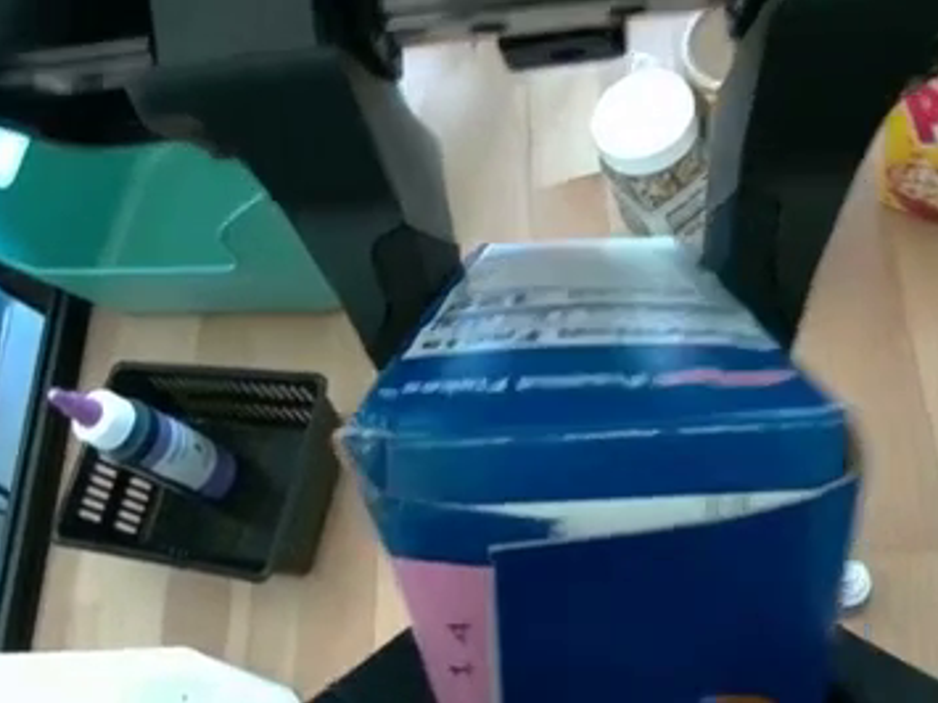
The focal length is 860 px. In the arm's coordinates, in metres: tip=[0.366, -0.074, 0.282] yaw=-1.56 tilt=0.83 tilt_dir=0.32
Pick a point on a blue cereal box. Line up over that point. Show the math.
Blue cereal box: pixel (598, 447)
Spot straight below the gripper: (612, 623)
Offset right in the image ≈ 0.012 m
Offset up in the image ≈ -0.001 m
Image right, in the arm's axes = (cos(yaw), sin(yaw)) = (cos(-1.56), sin(-1.56)) = (0.011, -1.000)
Image up, in the arm's axes = (-sin(yaw), cos(yaw)) = (1.000, 0.011)
Move = offset right × image right + offset up × image up = 0.012 × (0.011, -1.000) + (-0.001) × (1.000, 0.011) = (-0.001, -0.012) m
Target = tip + move = (0.366, -0.074) + (-0.001, -0.012) = (0.365, -0.086) m
Distance to move = √((-0.001)² + (-0.012)²) = 0.012 m
Lined up before moving (within 0.02 m)? 0.012 < 0.02, so yes
